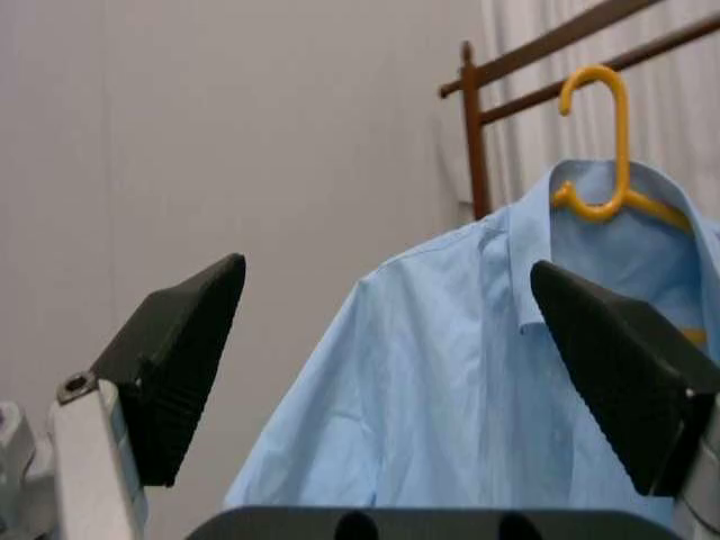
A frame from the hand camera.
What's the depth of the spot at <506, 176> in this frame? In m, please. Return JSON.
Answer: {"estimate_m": 1.21}
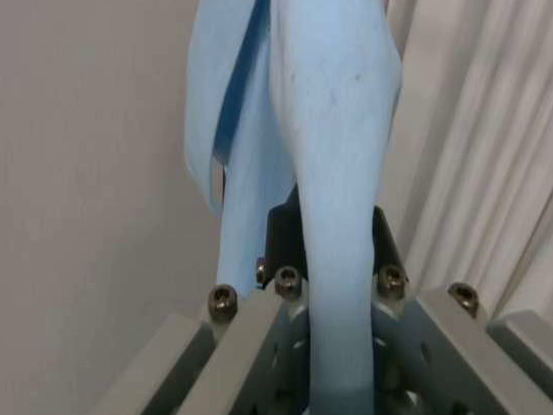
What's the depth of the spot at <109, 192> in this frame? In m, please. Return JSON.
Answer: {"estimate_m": 0.38}
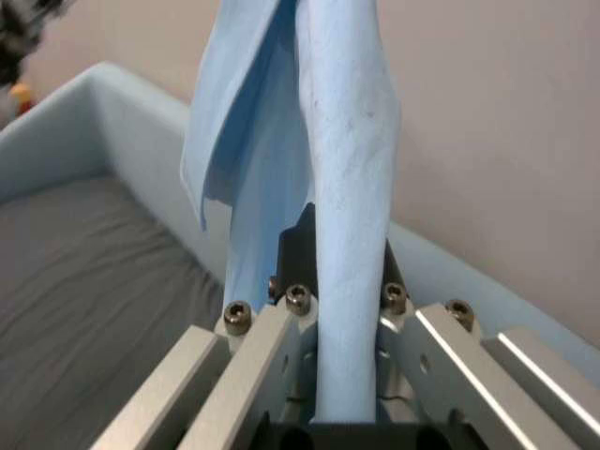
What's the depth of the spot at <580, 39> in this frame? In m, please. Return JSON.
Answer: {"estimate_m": 0.40}
